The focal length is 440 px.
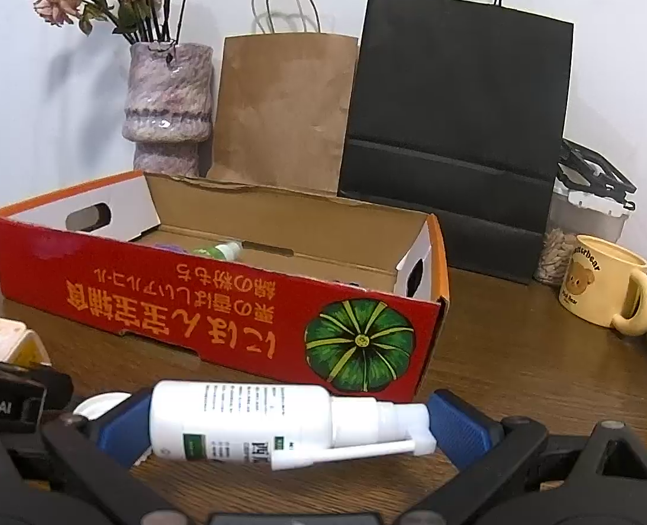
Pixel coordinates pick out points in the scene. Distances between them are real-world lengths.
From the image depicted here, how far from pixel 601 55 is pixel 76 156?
3.054ft

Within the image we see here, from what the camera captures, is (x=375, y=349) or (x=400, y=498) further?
(x=375, y=349)

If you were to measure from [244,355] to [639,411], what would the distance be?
0.296 meters

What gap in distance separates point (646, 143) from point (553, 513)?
0.666m

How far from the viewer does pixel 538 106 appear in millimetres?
437

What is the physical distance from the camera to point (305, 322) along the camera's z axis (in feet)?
0.765

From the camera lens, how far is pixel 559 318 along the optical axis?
1.347ft

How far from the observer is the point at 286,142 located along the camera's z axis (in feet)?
1.871

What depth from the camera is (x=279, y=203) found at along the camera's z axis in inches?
17.82

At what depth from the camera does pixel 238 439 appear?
118 mm

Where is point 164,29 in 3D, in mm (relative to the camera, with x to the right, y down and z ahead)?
(-210, -324, 514)

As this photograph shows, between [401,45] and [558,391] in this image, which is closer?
[558,391]

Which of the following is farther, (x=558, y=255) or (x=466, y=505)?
(x=558, y=255)

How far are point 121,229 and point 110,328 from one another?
0.185m

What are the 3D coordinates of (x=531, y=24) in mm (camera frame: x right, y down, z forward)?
(242, -277, 414)

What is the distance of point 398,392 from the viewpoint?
0.237 metres

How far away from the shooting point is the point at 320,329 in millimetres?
233

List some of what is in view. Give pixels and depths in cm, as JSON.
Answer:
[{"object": "white spray bottle", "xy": [270, 422], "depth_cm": 12.2}, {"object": "bear mug", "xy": [608, 289], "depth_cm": 39.1}]
